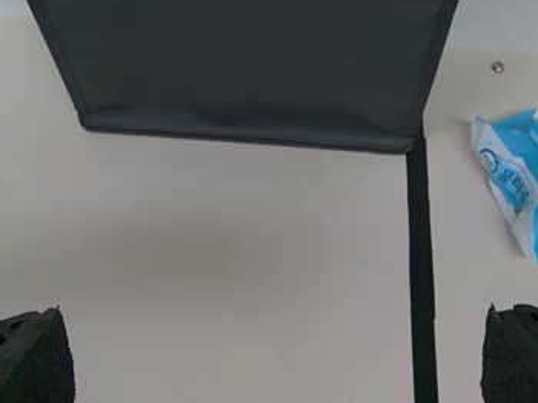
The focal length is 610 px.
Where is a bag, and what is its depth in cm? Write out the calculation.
Pixel: (243, 46)
Endpoints: (43, 36), (446, 36)
Size in pixels = 446 - 43 = 403 px
Actual size: about 29.4 cm
Depth = focal length * actual size / size in pixels = 610 * 29.4 / 403 = 44.5 cm
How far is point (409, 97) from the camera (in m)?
0.484
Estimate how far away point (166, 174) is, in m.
0.511
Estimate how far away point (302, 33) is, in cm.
42.9
